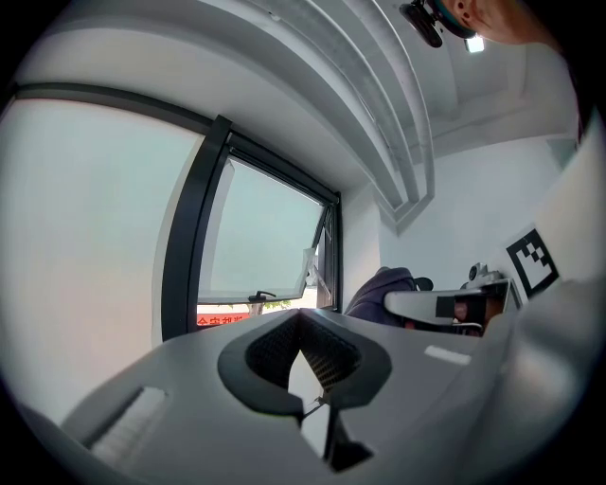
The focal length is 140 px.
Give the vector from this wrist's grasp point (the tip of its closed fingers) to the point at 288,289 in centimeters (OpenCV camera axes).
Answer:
(-10.1, 31.4, 92.0)

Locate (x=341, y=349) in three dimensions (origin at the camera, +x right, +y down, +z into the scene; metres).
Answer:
(0.022, 0.058, 0.064)

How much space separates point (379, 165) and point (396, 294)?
1.061m

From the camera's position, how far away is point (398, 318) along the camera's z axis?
0.440ft

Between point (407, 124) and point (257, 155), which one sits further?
point (407, 124)

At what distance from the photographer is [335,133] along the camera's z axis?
0.604 meters

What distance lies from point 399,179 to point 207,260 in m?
1.897

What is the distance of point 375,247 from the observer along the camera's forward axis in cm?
81.3

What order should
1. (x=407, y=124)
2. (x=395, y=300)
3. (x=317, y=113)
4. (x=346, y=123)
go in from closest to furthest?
(x=395, y=300)
(x=317, y=113)
(x=346, y=123)
(x=407, y=124)

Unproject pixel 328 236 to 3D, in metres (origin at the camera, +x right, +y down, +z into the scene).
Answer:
(0.203, -0.029, 1.052)

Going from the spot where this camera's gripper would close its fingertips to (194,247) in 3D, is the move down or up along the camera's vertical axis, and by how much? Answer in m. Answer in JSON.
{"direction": "up", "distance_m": 0.029}

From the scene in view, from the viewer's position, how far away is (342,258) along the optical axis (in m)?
0.964

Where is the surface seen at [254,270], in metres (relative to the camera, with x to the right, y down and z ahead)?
(-0.281, 0.183, 0.830)

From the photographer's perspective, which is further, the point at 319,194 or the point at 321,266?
the point at 321,266

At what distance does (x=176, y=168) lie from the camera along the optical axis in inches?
17.55

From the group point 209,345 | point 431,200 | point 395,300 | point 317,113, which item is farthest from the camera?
point 431,200

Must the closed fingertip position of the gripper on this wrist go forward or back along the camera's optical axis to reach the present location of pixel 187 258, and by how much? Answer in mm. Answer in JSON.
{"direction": "forward", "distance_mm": 253}

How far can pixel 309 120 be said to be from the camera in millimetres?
519

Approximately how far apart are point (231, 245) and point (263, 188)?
1.197ft

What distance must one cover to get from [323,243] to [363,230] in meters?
0.316

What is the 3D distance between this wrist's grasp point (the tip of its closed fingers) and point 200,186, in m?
0.513

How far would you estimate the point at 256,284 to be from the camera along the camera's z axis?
85.1 cm

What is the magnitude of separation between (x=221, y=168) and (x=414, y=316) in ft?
2.238

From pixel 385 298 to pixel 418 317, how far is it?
0.045m

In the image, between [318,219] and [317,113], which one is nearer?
[317,113]

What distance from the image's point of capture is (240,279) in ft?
2.554

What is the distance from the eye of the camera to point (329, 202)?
39.51 inches
